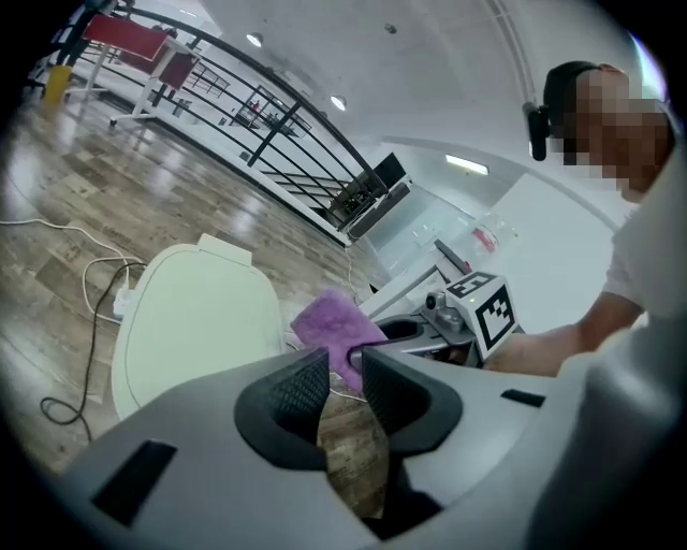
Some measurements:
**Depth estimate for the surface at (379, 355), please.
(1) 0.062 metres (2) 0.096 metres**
2

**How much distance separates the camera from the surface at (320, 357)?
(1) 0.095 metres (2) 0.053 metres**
1

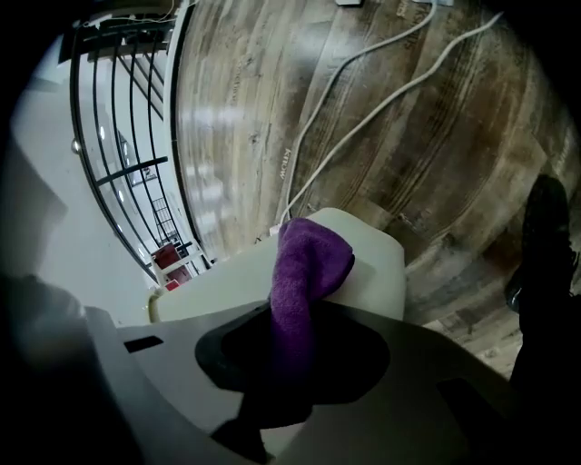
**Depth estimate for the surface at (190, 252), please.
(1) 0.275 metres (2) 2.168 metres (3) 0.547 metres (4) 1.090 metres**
2

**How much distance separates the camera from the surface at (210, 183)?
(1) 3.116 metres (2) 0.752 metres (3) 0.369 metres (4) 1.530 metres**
2

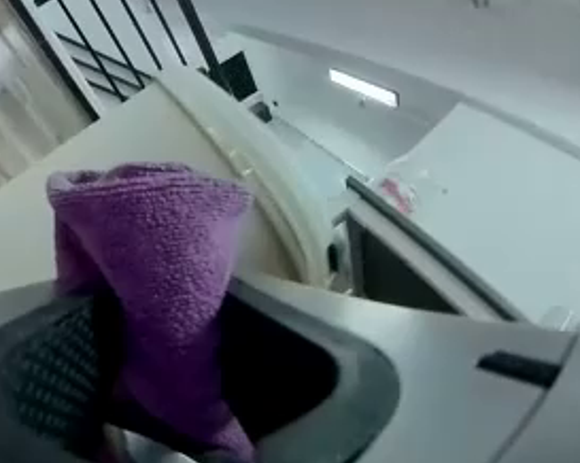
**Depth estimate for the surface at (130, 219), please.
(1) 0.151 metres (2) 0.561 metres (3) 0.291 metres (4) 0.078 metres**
4

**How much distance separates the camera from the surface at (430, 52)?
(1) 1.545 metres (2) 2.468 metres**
2

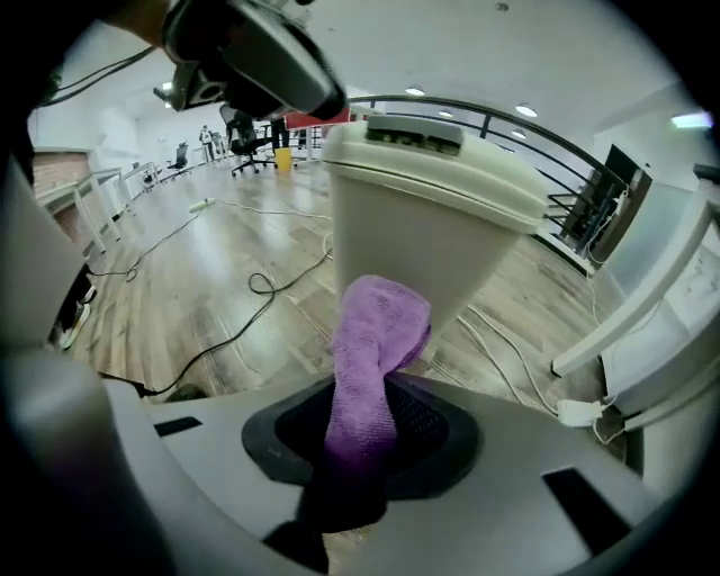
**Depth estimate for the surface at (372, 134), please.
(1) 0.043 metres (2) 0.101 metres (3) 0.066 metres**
2

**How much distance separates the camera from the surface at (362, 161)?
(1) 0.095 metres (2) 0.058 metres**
1

